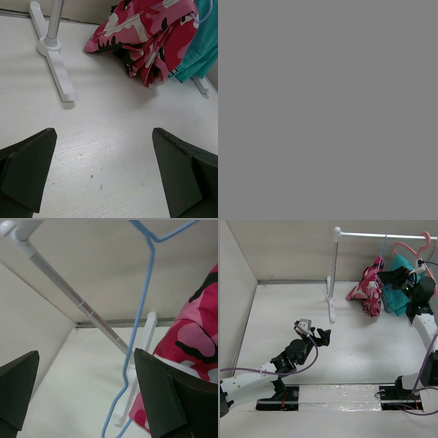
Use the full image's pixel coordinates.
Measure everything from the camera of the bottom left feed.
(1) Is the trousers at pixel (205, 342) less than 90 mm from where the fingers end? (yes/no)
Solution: no
